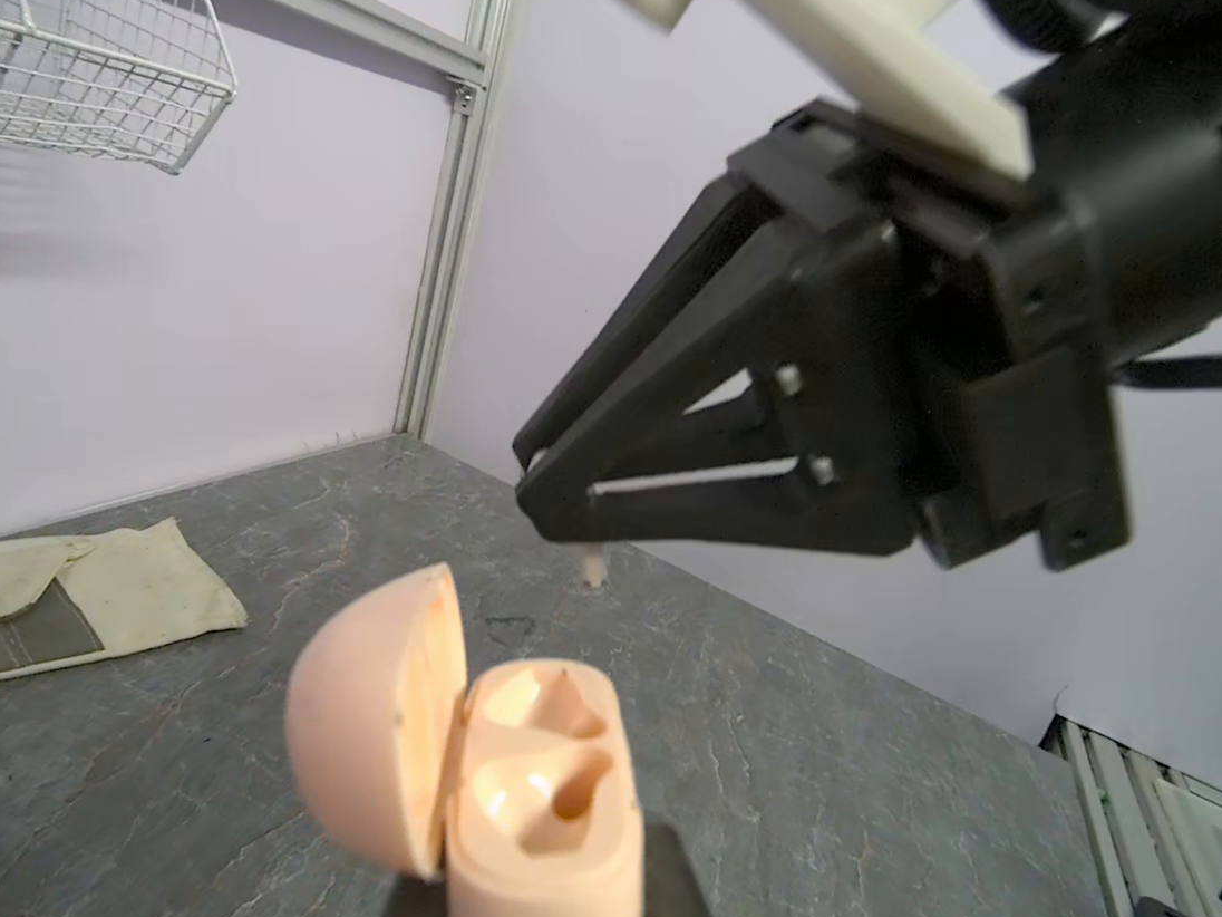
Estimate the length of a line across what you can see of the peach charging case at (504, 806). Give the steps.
Actual size ≈ 2.6 cm
Endpoints: (411, 875), (620, 721)
Apparent size = sqrt((620 - 411)^2 + (875 - 721)^2) = 260 px
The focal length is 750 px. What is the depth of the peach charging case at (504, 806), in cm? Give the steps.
Distance = focal length * actual size / apparent size = 750 * 2.6 / 260 = 7.5 cm
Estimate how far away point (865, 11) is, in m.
0.113
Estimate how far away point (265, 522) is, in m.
0.624
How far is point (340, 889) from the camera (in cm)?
34.4
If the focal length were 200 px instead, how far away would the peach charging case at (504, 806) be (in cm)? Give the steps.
Distance = focal length * actual size / apparent size = 200 * 2.6 / 260 = 2.0 cm
